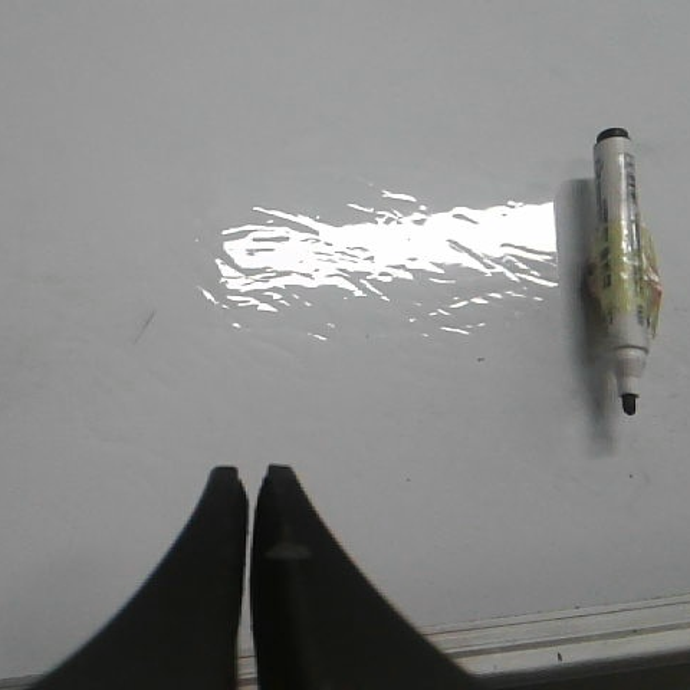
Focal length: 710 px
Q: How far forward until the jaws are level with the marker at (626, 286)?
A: 16.8 cm
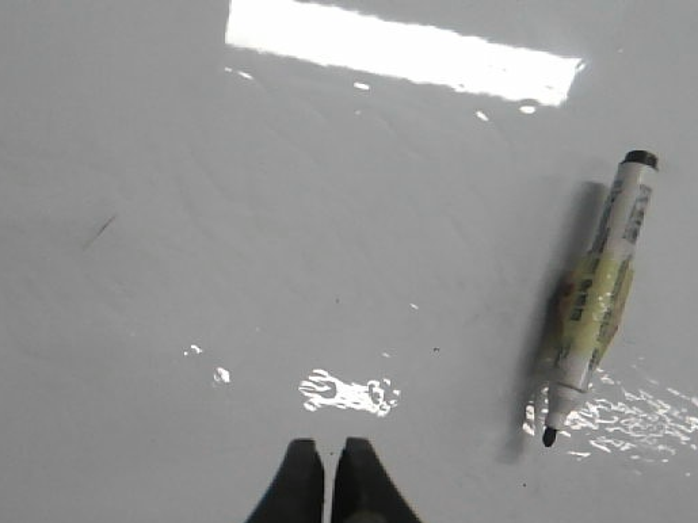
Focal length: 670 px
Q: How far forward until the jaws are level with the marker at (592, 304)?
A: 15.3 cm
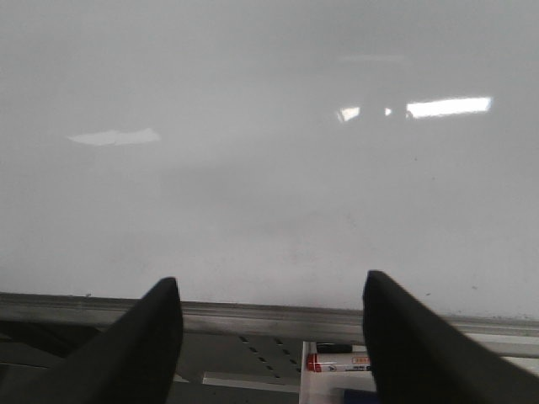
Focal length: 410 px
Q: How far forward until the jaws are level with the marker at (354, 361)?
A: 18.4 cm
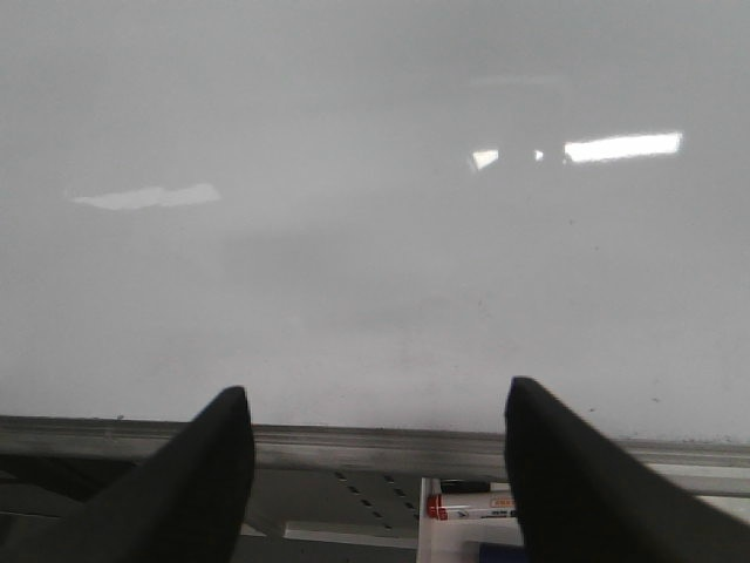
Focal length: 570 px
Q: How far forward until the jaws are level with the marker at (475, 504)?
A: 18.6 cm
